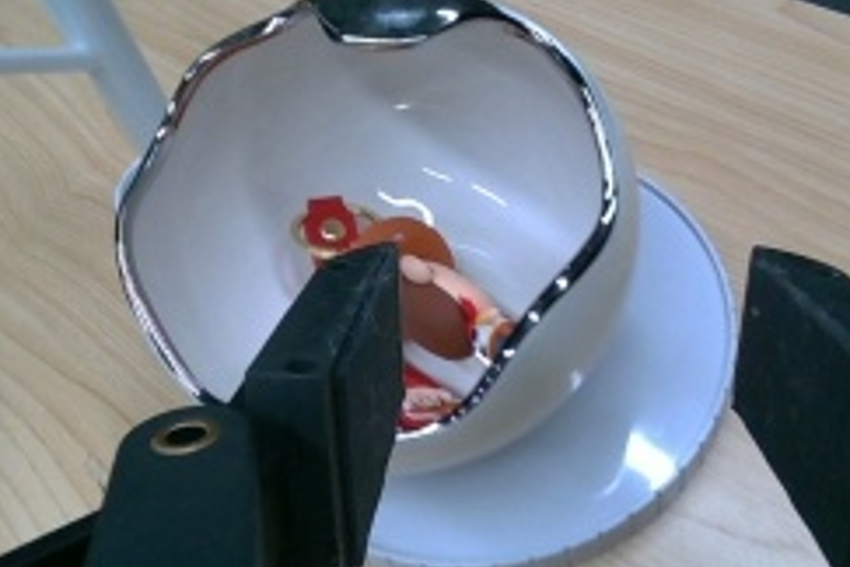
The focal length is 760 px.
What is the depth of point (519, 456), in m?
0.22
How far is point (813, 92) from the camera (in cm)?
32.3
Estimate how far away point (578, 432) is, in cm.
22.6
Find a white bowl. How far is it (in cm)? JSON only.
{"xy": [400, 99], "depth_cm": 24.6}
